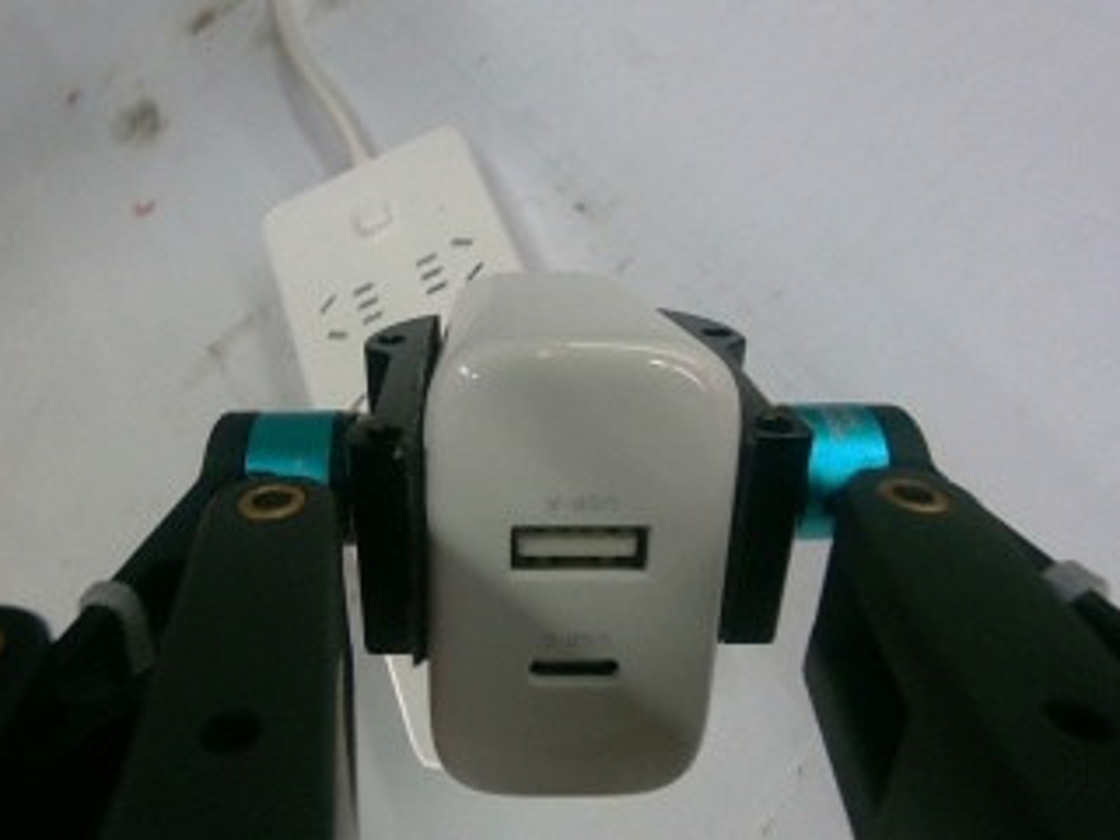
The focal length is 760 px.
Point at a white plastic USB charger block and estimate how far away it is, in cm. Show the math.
Location: (582, 411)
Edges: (432, 535), (726, 535)
Apparent span = 726 − 432 = 294 px
True span ≈ 3.2 cm
Depth = focal length × true span ÷ apparent span = 760 × 3.2 ÷ 294 = 8.3 cm
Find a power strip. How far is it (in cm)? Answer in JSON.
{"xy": [379, 239], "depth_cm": 28.1}
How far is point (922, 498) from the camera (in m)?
0.078
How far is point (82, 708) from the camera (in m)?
0.061
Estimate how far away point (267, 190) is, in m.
0.342
